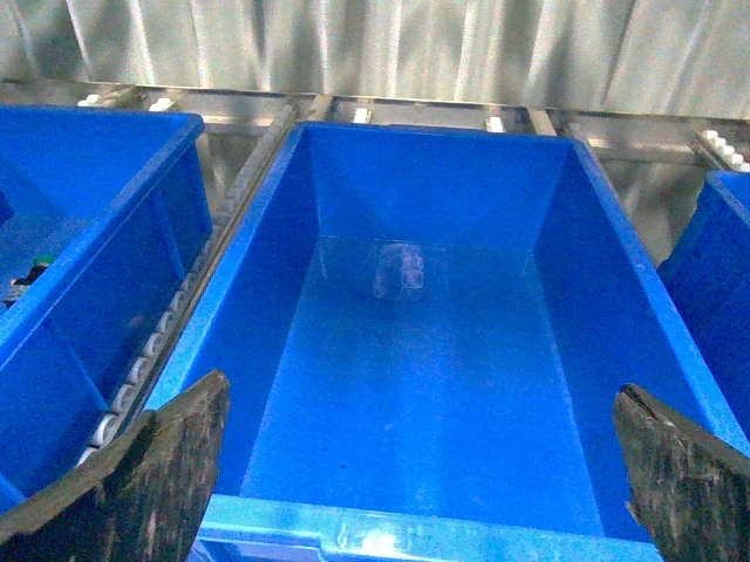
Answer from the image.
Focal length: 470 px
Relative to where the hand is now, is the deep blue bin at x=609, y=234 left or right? Right.
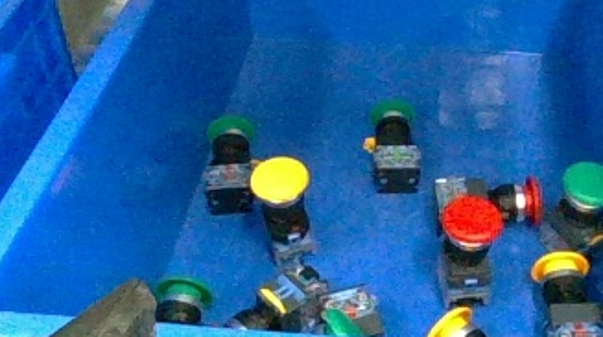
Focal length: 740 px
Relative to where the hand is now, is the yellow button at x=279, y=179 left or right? Left.
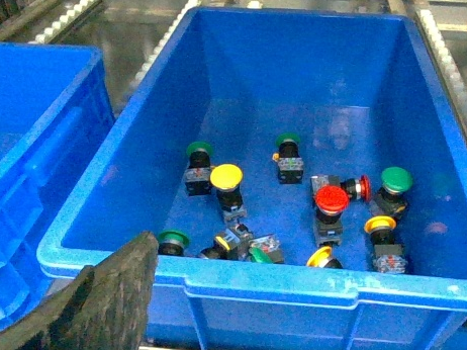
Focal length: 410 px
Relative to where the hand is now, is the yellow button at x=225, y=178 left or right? Left.
